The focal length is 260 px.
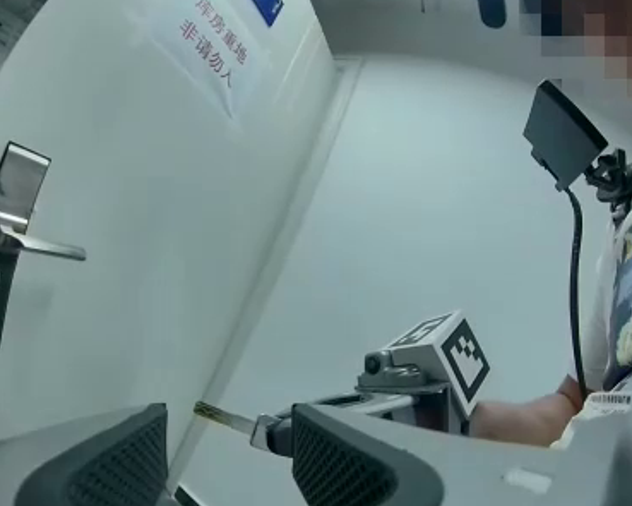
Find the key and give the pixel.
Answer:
(226, 417)

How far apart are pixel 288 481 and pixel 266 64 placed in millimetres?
1300

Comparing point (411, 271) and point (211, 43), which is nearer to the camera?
point (211, 43)

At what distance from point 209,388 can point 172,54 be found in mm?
1009

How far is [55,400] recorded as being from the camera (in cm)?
28.8

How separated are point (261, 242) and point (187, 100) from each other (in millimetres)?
513

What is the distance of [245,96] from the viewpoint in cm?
59.8

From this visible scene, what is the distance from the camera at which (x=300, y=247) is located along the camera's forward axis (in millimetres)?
923

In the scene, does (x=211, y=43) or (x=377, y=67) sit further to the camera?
(x=377, y=67)

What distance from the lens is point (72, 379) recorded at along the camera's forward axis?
0.325 metres

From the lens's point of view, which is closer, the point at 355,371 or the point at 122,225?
the point at 122,225

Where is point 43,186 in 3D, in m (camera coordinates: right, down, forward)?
(-0.374, -0.114, 0.234)

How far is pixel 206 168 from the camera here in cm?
54.5

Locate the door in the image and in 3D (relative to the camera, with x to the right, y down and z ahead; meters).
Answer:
(131, 191), at (-0.321, -0.122, 0.381)

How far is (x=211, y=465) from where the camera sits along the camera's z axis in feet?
2.391

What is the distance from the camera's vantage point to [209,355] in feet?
2.530

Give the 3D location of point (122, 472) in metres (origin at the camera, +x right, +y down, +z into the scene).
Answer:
(-0.050, 0.063, 0.043)

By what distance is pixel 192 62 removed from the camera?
0.423 meters

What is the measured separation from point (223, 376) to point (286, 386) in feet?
0.785
